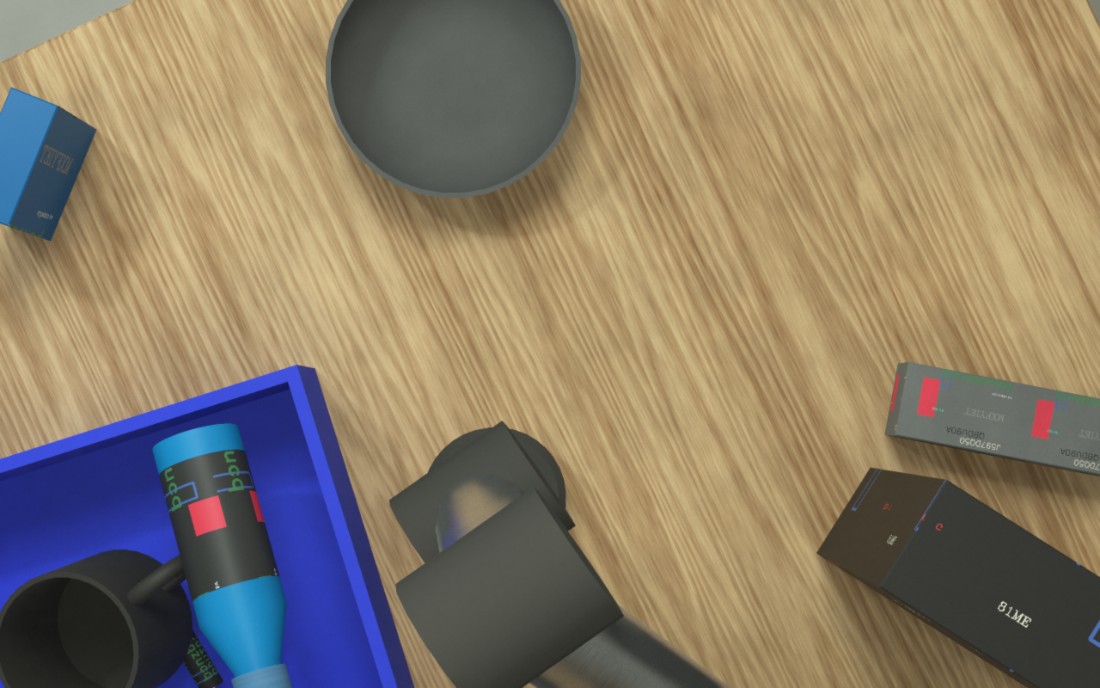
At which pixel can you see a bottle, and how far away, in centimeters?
(226, 551), 98.1 centimeters

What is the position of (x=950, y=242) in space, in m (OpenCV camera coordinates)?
(0.239, -0.060, 1.095)

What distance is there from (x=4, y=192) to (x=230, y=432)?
0.183 meters

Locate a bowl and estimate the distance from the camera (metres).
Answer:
(453,89), 1.098 metres

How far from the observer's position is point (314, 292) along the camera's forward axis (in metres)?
1.097

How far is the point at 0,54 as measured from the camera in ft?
6.593

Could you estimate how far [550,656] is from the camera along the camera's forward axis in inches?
28.59

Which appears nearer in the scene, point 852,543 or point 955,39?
point 852,543

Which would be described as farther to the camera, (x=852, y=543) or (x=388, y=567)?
(x=388, y=567)

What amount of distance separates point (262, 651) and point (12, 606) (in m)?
0.149

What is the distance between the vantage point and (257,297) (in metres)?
1.098

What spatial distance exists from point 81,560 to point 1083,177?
627 mm

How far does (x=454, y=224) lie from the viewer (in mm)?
1098

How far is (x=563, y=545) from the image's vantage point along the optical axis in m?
0.714

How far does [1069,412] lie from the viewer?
3.459 feet

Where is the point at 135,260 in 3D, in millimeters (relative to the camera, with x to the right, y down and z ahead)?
(-248, -50, 1099)

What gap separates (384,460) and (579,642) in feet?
1.250

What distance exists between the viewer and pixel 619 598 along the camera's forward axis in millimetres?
1089
